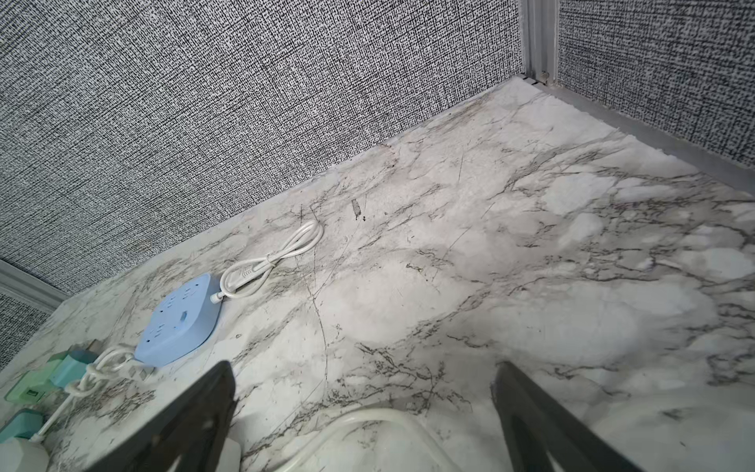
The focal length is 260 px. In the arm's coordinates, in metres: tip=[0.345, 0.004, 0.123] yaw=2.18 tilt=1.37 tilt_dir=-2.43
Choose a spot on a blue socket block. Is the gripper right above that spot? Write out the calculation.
Blue socket block: pixel (185, 317)
Spot straight below the gripper: (448, 457)
Error right in the image: about -0.289 m
Error up in the image: about 0.144 m
Image right, in the arm's axes = (cos(yaw), sin(yaw)) = (cos(2.18), sin(2.18)) = (-0.572, 0.820)
Image up, in the arm's axes = (-sin(yaw), cos(yaw)) = (-0.820, -0.572)
Move = error right * image right + error up * image up = -0.289 * (-0.572, 0.820) + 0.144 * (-0.820, -0.572) = (0.047, -0.319) m
Target = tip + move = (0.345, 0.004) + (0.047, -0.319) = (0.392, -0.315) m
Length of the move = sqrt(0.047^2 + (-0.319)^2) = 0.322 m
Lined up (within 0.02 m)? 0.322 >= 0.02, so no
